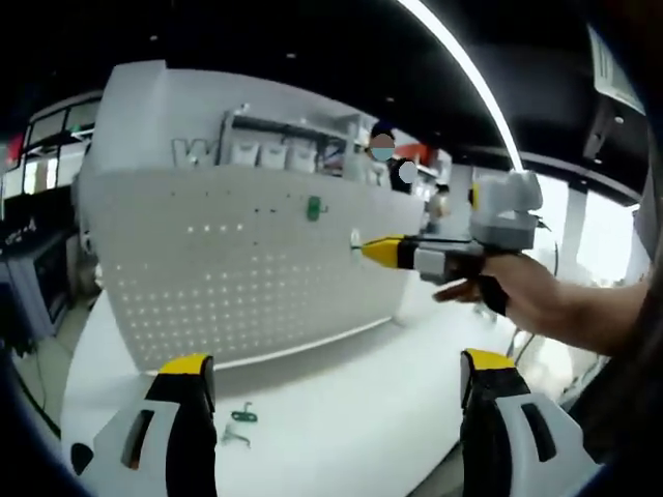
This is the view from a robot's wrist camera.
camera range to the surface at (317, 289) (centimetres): 44.2
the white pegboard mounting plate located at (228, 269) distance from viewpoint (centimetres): 32.2
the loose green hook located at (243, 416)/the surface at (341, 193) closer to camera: loose green hook located at (243, 416)
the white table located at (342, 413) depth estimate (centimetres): 31.1
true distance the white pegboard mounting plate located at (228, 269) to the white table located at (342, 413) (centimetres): 31.4
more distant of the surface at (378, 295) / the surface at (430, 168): surface at (430, 168)
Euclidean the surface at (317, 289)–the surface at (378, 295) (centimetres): 20.4
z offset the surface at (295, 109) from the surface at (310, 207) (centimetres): 213.5
